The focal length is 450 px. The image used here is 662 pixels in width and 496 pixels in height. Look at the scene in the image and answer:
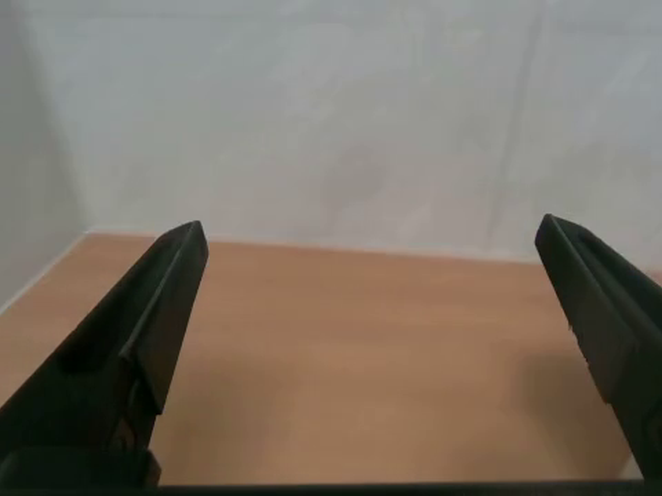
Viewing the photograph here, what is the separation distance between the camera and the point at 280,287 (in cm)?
74.7

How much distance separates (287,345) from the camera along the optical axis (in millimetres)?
635

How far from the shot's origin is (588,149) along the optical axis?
72.6cm

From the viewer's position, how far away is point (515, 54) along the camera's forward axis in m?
0.657

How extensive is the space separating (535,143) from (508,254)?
219 mm

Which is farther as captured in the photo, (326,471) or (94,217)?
(94,217)

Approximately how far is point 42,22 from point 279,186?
444 millimetres

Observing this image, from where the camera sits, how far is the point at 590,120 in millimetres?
700

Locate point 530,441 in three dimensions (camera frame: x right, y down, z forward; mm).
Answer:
(235, 228, 516)

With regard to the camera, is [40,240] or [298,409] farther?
[40,240]

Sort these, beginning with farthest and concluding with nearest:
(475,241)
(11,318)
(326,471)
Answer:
(475,241) → (11,318) → (326,471)

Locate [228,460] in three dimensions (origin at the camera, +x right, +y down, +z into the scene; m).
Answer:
(-0.111, 0.232, 0.487)

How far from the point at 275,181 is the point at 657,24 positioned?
2.050 ft

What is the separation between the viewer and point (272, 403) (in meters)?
0.552

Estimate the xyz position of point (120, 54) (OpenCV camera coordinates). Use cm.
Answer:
(-33.1, -30.6, 71.6)

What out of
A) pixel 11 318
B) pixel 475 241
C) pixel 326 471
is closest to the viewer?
pixel 326 471

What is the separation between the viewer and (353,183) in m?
0.801

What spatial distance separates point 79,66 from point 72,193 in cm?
24.3

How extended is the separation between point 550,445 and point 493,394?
0.087 m

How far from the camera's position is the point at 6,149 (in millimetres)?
708

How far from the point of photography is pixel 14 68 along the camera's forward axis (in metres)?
0.712

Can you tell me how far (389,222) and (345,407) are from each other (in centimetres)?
39.2
